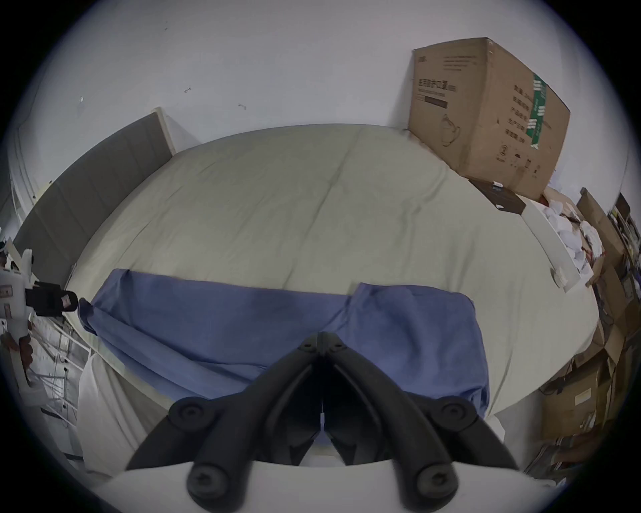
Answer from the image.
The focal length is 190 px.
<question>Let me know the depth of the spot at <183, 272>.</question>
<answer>About 26.7 centimetres from the camera.</answer>
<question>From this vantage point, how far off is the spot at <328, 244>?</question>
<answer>29.0 centimetres from the camera.</answer>
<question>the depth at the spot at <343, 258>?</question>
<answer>The spot at <343, 258> sits about 27.3 centimetres away.</answer>
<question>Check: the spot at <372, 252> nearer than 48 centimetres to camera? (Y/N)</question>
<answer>Y</answer>
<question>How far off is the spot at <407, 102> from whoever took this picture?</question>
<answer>73.8 centimetres, roughly.</answer>
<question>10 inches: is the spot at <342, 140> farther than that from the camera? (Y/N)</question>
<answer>Y</answer>
